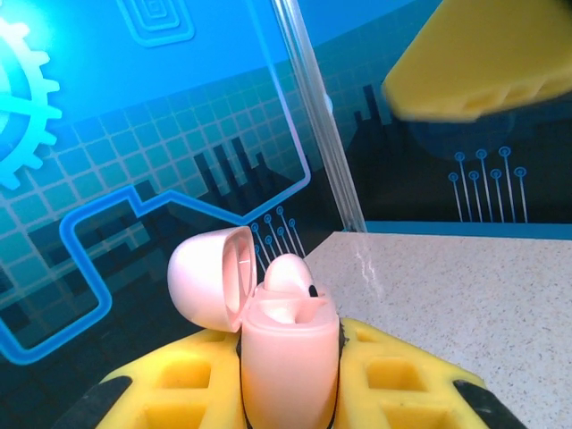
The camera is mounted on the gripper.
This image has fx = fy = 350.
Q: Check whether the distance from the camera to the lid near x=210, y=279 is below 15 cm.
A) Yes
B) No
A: A)
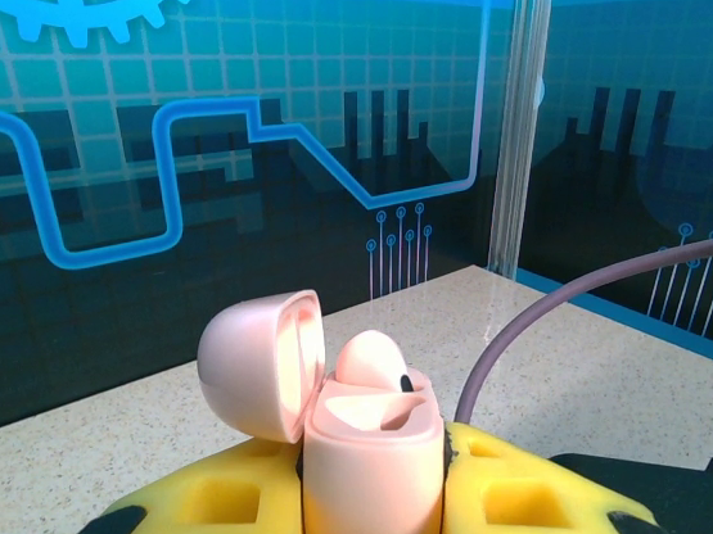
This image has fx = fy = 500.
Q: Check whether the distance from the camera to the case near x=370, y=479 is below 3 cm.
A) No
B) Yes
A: A)
